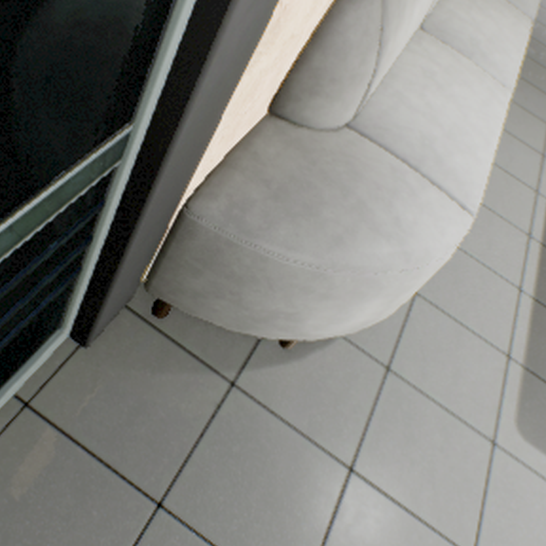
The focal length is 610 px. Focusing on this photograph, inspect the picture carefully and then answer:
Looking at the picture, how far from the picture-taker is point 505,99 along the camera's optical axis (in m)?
3.10

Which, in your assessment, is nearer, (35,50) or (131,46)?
(35,50)

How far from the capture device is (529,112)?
4.68 m

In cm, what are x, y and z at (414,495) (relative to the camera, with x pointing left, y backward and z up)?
(-48, -224, -77)

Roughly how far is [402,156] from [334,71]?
0.49 metres

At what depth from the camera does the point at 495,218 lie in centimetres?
358

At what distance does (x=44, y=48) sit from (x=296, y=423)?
5.53 ft

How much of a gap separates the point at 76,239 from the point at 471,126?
1900 millimetres

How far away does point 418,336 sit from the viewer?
273 centimetres

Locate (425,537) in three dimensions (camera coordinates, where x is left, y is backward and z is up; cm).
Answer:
(-50, -216, -88)

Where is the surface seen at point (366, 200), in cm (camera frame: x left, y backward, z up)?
(-30, -202, 25)

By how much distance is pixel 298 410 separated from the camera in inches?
87.7

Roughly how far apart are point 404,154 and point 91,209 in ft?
4.44

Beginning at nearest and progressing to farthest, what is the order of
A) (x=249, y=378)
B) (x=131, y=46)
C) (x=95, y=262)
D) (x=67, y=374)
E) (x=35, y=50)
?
(x=35, y=50)
(x=131, y=46)
(x=95, y=262)
(x=67, y=374)
(x=249, y=378)

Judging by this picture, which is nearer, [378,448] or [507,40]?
[378,448]

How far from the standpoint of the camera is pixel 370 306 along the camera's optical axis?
6.82ft

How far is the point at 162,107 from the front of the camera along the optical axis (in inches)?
49.9

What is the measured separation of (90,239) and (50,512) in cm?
77

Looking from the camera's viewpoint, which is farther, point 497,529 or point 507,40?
point 507,40

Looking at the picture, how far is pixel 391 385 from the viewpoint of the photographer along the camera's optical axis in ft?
8.18

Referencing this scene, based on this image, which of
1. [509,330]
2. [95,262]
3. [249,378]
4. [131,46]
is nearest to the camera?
[131,46]

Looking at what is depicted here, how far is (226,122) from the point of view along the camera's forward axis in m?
1.85

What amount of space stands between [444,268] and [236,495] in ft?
5.48
